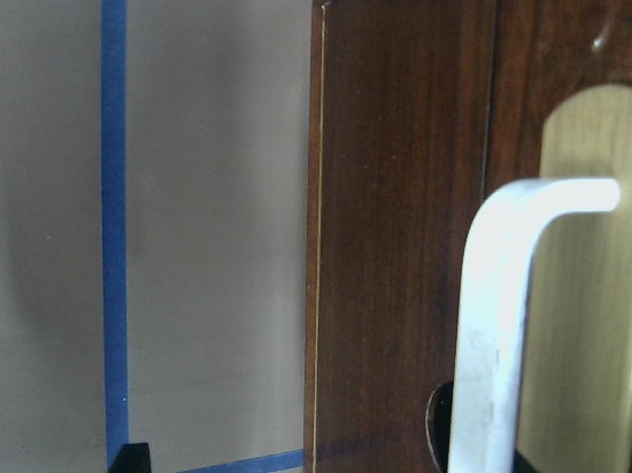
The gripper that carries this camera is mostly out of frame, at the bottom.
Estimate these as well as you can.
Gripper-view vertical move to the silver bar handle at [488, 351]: up
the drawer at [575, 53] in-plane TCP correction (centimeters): 6 to the right, 11 up
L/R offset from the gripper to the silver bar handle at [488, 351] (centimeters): 4 to the right
